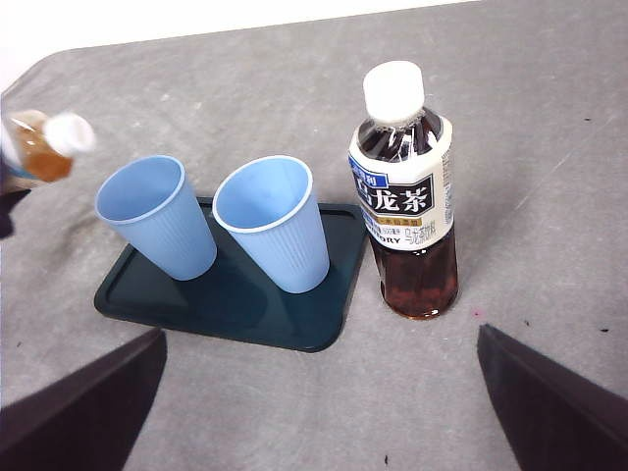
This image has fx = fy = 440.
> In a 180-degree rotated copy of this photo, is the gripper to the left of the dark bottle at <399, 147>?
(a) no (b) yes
a
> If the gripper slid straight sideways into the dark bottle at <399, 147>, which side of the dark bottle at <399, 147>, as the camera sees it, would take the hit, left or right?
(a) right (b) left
b
